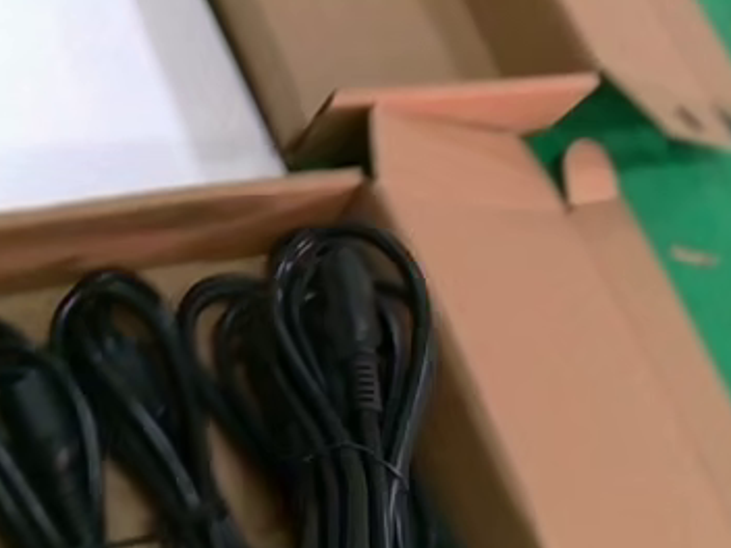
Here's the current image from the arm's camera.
the point at [651, 111]/the point at [154, 528] closer to camera ... the point at [154, 528]
the point at [447, 495]/the point at [673, 403] closer to camera ... the point at [447, 495]
the point at [44, 366]/the point at [445, 235] closer to camera ... the point at [44, 366]
the point at [447, 495] → the point at [673, 403] length ... 180 mm
